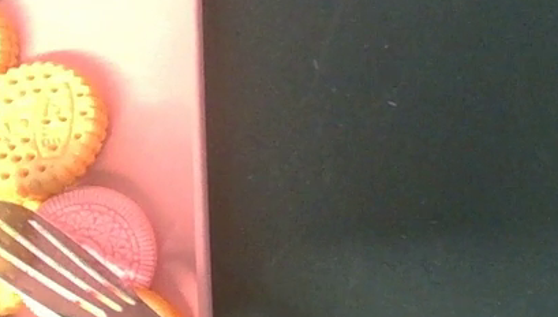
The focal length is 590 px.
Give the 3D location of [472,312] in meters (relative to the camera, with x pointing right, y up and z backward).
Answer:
(0.058, -0.045, -0.171)

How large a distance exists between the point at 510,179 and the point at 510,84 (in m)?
0.03

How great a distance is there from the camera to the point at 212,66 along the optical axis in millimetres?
204

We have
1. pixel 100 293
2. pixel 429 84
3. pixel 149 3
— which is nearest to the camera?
pixel 100 293

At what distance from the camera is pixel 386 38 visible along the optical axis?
192mm

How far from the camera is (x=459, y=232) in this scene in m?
0.18

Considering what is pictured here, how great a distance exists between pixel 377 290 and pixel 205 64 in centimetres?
9.4

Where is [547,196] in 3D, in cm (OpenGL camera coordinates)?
(8.1, -1.1, -17.3)

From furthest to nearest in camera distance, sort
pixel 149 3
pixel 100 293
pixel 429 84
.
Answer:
pixel 149 3
pixel 429 84
pixel 100 293

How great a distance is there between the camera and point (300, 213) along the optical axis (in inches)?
7.39

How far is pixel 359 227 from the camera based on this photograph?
18.3 cm

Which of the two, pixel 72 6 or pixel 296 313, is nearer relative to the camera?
pixel 296 313

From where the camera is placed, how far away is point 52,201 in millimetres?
193

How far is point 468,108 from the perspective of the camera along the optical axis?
183 millimetres

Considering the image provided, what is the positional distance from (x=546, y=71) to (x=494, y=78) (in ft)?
0.05

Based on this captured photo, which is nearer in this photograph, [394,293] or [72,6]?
[394,293]

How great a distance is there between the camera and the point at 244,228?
0.625 ft

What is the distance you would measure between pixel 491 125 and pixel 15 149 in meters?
0.15

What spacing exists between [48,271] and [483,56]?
0.14 metres

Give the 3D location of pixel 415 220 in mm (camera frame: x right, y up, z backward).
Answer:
(42, -19, -180)

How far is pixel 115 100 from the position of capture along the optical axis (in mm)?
205

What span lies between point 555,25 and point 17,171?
0.581ft

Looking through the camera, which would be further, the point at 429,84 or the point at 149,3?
the point at 149,3
